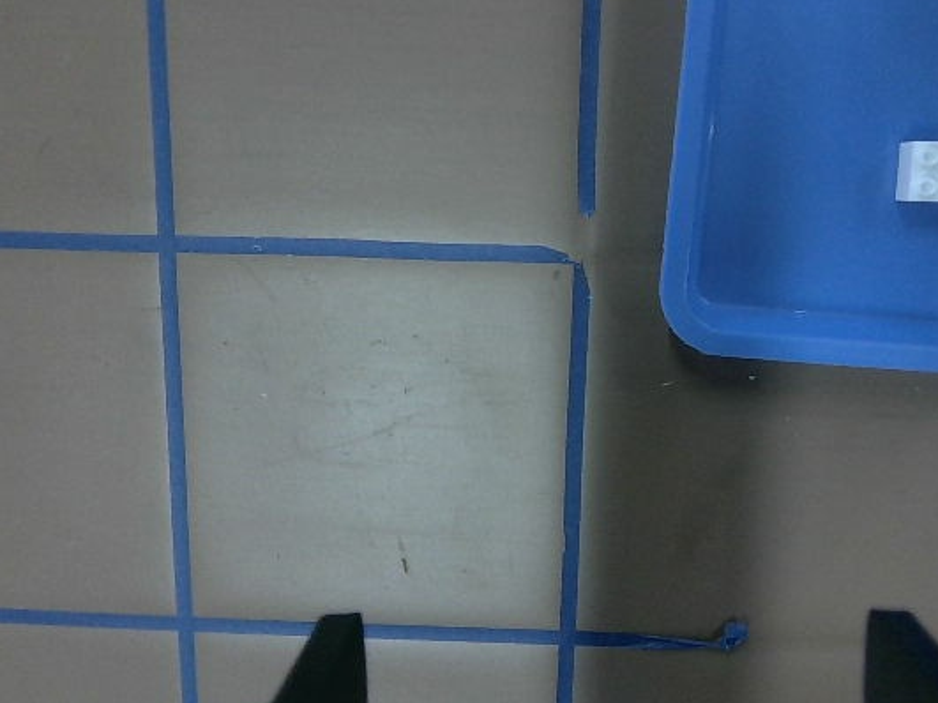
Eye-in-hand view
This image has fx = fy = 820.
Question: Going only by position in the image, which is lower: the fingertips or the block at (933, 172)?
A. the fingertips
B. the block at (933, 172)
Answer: A.

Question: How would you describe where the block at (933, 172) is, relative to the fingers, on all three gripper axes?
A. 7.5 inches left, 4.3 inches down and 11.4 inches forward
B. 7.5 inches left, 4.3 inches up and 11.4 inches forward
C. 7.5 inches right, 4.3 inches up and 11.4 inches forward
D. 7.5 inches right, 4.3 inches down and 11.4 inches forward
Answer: C.

